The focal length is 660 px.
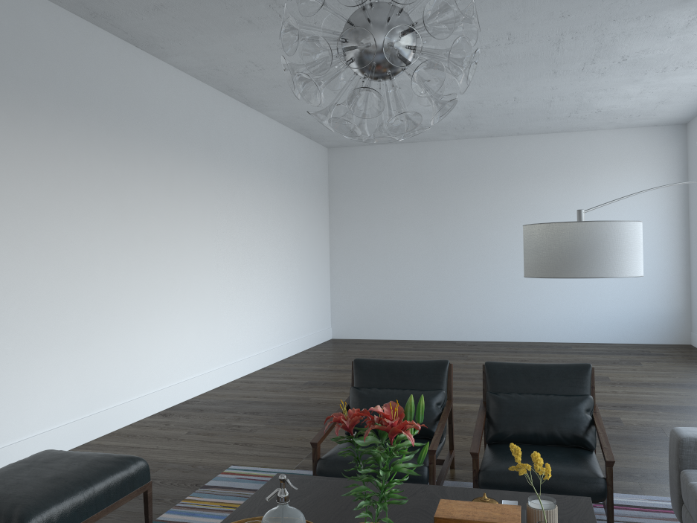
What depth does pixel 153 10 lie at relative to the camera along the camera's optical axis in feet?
16.0

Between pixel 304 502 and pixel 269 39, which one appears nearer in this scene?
pixel 304 502

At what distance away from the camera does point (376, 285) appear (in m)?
10.9

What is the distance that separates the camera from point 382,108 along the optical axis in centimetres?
167

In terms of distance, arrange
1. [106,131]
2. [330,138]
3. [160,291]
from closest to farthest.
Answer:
[106,131] → [160,291] → [330,138]

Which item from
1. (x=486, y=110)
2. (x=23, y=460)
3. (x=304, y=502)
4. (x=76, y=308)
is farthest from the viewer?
(x=486, y=110)

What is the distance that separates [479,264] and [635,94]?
3.61m

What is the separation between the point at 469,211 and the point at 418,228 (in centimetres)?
85

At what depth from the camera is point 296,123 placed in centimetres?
903

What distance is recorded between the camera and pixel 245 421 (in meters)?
5.55

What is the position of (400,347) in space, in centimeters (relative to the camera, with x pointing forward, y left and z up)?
(990, -78, -129)

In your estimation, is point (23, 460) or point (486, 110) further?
point (486, 110)

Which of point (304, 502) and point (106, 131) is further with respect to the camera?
point (106, 131)

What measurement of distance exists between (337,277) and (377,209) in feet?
4.38

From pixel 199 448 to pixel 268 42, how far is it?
3.38 metres

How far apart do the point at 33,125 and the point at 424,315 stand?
24.1 ft

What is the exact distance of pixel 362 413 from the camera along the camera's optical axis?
6.15 ft

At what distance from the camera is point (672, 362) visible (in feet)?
26.8

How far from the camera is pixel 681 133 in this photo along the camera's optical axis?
31.9 ft

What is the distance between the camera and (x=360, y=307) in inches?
434

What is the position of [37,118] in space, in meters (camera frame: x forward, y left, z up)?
(4.52, 2.15, 0.99)

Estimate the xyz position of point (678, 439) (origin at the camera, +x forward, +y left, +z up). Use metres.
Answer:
(2.98, -1.47, -0.79)

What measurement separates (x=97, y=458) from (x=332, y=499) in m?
1.12
